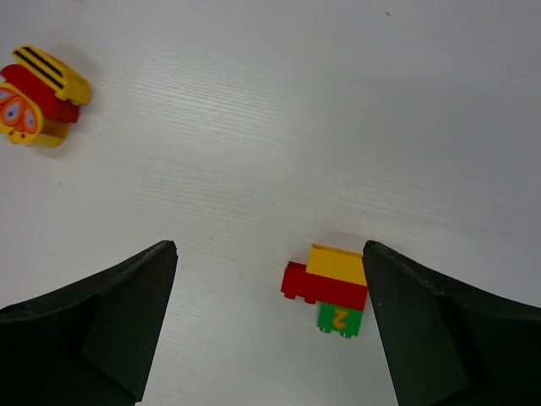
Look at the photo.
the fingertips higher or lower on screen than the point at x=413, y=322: higher
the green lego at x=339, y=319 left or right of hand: right
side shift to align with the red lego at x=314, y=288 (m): right: 0.035
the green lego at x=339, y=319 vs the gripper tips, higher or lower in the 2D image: lower
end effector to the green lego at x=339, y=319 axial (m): 0.014
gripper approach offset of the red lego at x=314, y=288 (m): 0.033
